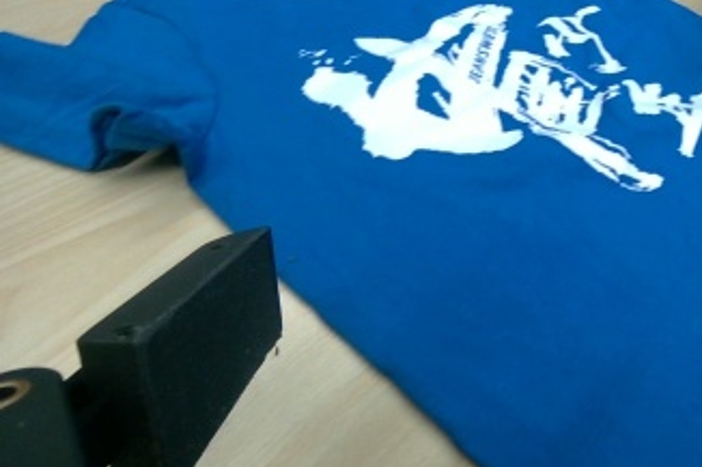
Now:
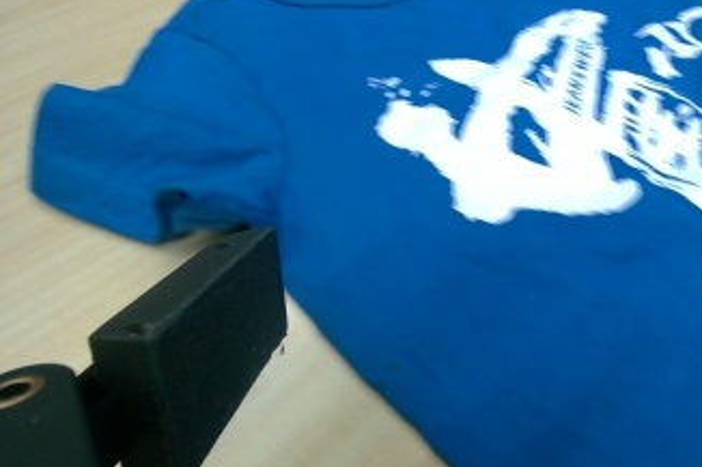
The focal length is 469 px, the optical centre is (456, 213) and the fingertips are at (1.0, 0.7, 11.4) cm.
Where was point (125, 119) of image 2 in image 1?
[70, 69]
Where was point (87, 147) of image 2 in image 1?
[29, 87]
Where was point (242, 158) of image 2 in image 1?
[176, 104]
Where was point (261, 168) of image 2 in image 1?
[193, 113]
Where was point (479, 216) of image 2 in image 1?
[383, 154]
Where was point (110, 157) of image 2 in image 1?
[52, 97]
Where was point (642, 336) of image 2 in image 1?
[513, 244]
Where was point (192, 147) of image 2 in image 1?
[131, 93]
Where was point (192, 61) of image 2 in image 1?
[138, 29]
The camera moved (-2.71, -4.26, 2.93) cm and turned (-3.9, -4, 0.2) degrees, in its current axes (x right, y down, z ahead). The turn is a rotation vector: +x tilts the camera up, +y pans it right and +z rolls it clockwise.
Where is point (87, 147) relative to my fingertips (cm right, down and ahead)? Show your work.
In image 1: (29, 87)
Lens distortion: small
Corrected for the turn = (29, 87) rotated by (3.9, 4, -0.2) degrees = (77, 62)
Parallax in y = 62 − 147 = -85 px
Pixels from centre = 62 − 213 = -151 px
Depth = (focal length × move down − pixels from centre × move ahead) / parallax = (469 × (-4.26) − (-151) × 2.93) / (-85) = (-1997.94 − (-442.43)) / (-85) = -1555.51 / (-85) = 18.3 cm
Right of the camera ≈ -14.6 cm
Down from the camera ≈ -2.6 cm
Offset = (right, down, depth) − fingertips = (-14.6, -2.6, 18.3) − (1.0, 0.7, 11.4) = (-15.6, -3.3, 6.9) cm
Between the fingers? no
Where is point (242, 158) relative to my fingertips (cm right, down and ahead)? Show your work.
In image 1: (176, 104)
Lens distortion: small
Corrected for the turn = (176, 104) rotated by (3.9, 4, -0.2) degrees = (214, 76)
Parallax in y = 76 − 158 = -82 px
Pixels from centre = 76 − 213 = -137 px
Depth = (focal length × move down − pixels from centre × move ahead) / parallax = (469 × (-4.26) − (-137) × 2.93) / (-82) = (-1997.94 − (-401.41)) / (-82) = -1596.53 / (-82) = 19.5 cm
Right of the camera = (x − centre x) × depth / focal length = (242 − 456) × 19.5 / 469 = -8.9 cm
Down from the camera = (y − centre y) × depth / focal length = (158 − 213) × 19.5 / 469 = -2.3 cm
Offset = (right, down, depth) − fingertips = (-8.9, -2.3, 19.5) − (1.0, 0.7, 11.4) = (-9.9, -3.0, 8.1) cm
Between the fingers? no
